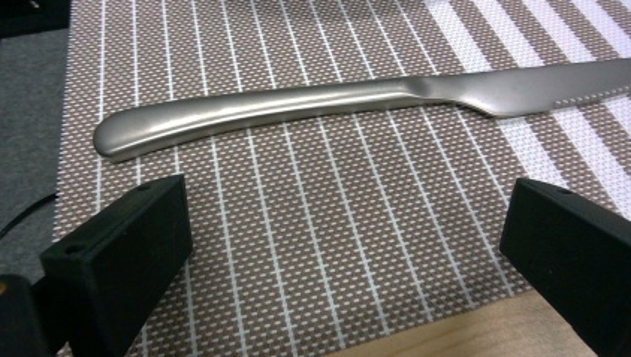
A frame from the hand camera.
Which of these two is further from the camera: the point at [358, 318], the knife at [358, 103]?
The knife at [358, 103].
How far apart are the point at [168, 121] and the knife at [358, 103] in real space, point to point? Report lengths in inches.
2.6in.
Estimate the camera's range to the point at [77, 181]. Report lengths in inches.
4.2in.
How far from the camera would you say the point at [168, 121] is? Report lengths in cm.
10.8cm.
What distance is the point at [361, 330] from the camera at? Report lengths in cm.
8.9cm.
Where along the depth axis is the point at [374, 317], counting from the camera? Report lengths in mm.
90mm.
